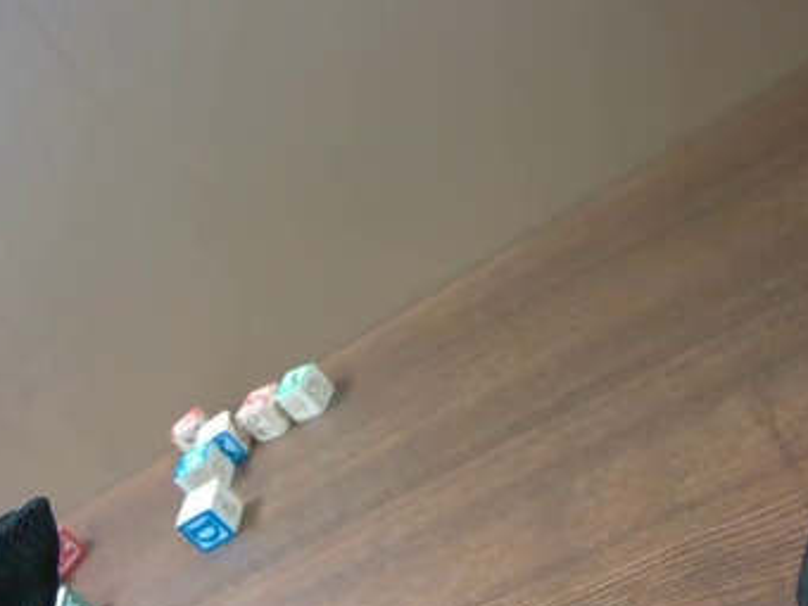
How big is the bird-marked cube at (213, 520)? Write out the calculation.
Real size ≈ 4.3 cm
Opposite edges: (188, 495), (232, 539)
Size in the image = sqrt((232 - 188)^2 + (539 - 495)^2) = 62 px
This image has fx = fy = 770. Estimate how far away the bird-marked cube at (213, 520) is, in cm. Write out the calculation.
Depth = focal length * real size / size in the image = 770 * 4.3 / 62 = 53.4 cm
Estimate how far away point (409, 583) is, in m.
0.384
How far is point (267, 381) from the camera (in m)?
0.692
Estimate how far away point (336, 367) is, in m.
0.648
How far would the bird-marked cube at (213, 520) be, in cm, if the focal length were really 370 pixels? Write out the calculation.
Depth = focal length * real size / size in the image = 370 * 4.3 / 62 = 25.7 cm
